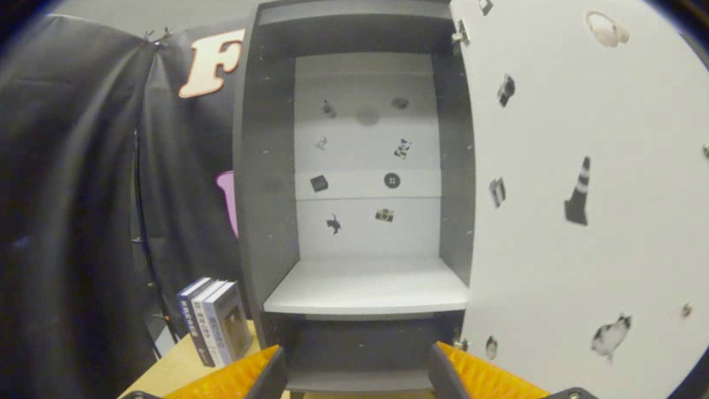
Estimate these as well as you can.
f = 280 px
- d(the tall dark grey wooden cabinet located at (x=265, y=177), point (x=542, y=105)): 41 cm
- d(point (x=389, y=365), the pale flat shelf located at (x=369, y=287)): 19 cm
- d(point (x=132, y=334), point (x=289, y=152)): 90 cm
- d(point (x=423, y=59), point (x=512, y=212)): 58 cm
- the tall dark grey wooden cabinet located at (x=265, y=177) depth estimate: 46 cm
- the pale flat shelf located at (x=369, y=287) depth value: 47 cm
